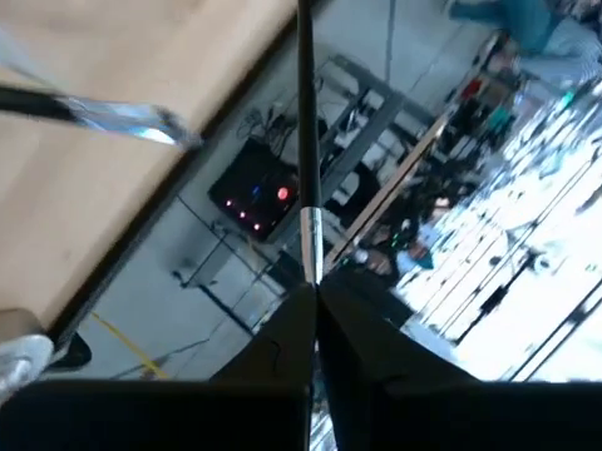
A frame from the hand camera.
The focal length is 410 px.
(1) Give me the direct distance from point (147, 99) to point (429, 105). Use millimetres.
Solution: Approx. 2897 mm.
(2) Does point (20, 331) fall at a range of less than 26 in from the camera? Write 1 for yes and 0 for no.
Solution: 1
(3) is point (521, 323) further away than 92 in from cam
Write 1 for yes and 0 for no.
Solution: 1
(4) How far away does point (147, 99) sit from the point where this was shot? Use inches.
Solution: Approx. 13.8 in.
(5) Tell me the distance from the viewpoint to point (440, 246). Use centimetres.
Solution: Approx. 300.9 cm.
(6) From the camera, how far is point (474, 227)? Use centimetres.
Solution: Approx. 299.1 cm.
